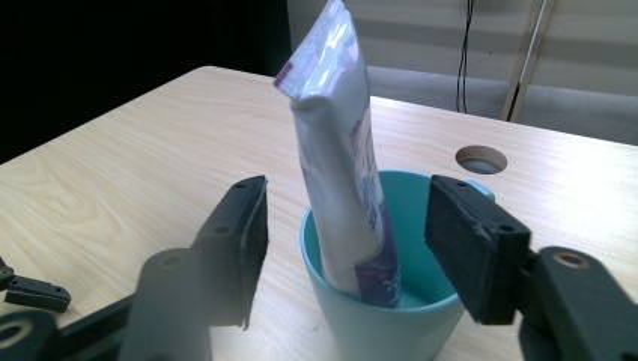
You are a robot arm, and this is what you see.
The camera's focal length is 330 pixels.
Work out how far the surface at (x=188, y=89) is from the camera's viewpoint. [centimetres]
58.0

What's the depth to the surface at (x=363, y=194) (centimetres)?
9.3

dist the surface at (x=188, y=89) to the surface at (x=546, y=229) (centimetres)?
56.0

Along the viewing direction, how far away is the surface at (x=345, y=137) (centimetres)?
8.2

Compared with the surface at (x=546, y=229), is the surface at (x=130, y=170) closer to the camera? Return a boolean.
False

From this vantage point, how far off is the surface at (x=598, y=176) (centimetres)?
30.5

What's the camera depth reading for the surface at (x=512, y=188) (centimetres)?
30.6

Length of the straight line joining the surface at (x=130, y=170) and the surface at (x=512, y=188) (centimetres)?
42.7

